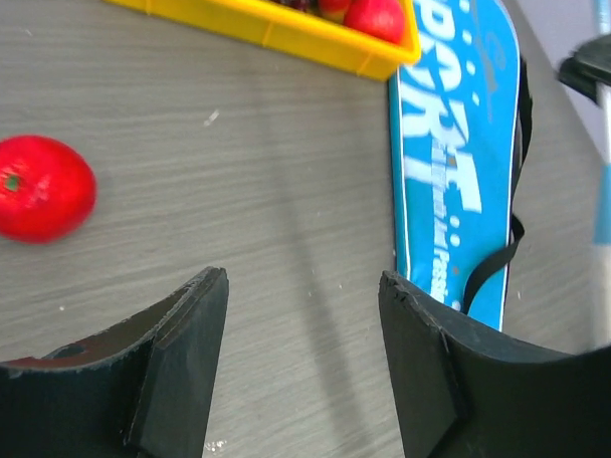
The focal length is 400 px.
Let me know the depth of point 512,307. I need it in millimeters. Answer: Looks like 473 mm.
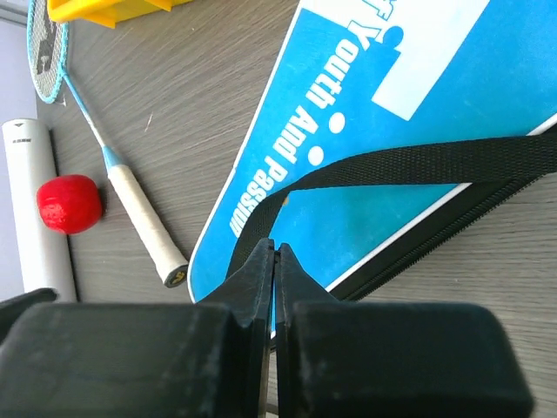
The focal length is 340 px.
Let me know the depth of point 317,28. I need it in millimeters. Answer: Looks like 201 mm.
